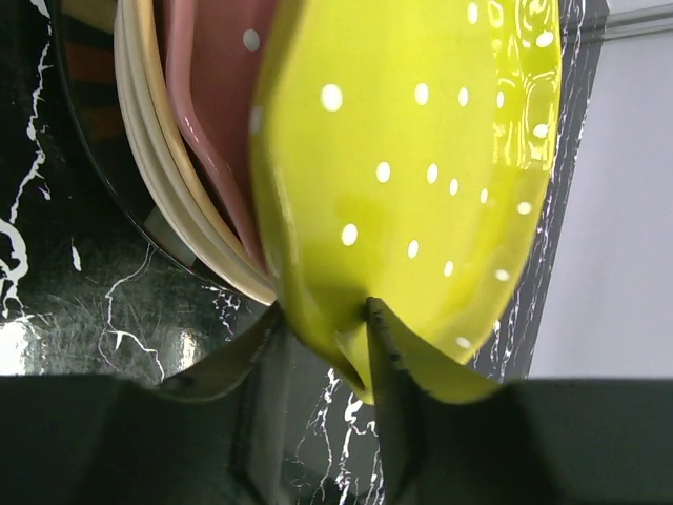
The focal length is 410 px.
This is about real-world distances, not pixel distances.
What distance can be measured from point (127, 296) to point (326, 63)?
0.14 metres

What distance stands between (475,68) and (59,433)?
7.90 inches

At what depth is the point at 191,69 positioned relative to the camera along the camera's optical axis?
114 millimetres

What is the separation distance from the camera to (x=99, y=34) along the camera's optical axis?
5.41 inches

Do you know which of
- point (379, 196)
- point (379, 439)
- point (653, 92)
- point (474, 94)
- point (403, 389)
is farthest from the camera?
point (653, 92)

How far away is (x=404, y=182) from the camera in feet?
0.53

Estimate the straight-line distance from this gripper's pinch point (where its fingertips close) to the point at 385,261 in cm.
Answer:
2.9

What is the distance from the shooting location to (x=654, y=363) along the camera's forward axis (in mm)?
559

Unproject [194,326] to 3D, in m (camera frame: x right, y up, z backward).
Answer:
(-0.075, -0.036, -0.212)

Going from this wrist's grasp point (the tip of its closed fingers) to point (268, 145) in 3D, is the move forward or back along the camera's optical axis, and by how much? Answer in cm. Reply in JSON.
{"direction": "back", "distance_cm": 4.3}

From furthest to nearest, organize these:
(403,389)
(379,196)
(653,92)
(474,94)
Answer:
1. (653,92)
2. (474,94)
3. (379,196)
4. (403,389)

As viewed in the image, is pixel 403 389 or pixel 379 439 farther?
pixel 379 439

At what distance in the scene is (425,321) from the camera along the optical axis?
19.9 cm

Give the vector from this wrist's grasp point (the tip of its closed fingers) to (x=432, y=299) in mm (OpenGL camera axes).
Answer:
(48, -2, -52)

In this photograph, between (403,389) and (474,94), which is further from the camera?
(474,94)

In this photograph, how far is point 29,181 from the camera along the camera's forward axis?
0.498 ft

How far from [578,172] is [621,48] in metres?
0.19

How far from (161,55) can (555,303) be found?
26.49 inches

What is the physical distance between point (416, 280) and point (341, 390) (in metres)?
0.16

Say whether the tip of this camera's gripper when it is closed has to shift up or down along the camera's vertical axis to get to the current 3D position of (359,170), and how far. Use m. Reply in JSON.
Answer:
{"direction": "up", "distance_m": 0.048}

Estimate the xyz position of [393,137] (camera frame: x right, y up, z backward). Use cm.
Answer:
(2.0, 4.3, -14.9)

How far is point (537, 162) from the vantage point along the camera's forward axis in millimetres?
224

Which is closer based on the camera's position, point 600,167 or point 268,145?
point 268,145

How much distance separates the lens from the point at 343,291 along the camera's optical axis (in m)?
0.14

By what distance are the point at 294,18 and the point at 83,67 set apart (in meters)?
0.08

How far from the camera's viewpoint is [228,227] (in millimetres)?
139

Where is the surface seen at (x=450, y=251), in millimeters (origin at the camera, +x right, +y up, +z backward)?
(56, 2, -204)
